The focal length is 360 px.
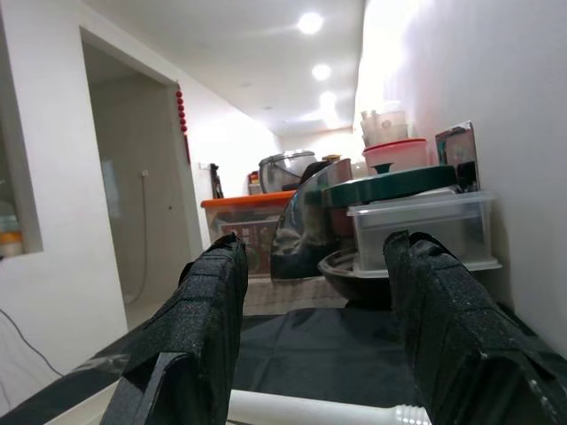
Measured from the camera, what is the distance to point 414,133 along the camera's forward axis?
49.64 inches

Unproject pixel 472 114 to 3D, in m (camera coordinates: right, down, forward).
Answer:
(0.388, -0.197, 0.728)

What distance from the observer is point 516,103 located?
549 mm

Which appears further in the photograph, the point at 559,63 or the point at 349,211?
the point at 349,211

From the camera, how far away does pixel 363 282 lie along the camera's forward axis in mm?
752

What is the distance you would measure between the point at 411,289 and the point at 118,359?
2.489 feet

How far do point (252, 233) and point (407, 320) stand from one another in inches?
42.96

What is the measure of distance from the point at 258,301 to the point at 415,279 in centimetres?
110.8

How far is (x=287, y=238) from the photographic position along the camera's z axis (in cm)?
112.0

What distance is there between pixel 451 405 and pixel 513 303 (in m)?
0.700

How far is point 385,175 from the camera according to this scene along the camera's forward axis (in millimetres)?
754

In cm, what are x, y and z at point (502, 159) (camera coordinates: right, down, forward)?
(37.8, -8.9, 61.3)

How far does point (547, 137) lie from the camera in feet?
1.561

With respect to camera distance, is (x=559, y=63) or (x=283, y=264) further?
(x=283, y=264)

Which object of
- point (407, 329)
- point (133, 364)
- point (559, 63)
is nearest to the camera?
point (133, 364)

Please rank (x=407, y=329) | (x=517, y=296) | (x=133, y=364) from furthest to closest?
(x=517, y=296) > (x=407, y=329) > (x=133, y=364)

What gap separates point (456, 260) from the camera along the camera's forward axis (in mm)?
81

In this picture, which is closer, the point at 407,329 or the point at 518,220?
the point at 407,329

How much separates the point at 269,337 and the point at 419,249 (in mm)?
659

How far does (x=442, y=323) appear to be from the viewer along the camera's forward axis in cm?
7.0

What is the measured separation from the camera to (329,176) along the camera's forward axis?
1.146 meters

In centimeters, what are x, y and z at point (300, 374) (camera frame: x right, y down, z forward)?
(2.9, 24.9, 55.2)

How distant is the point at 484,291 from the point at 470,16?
2.576 ft
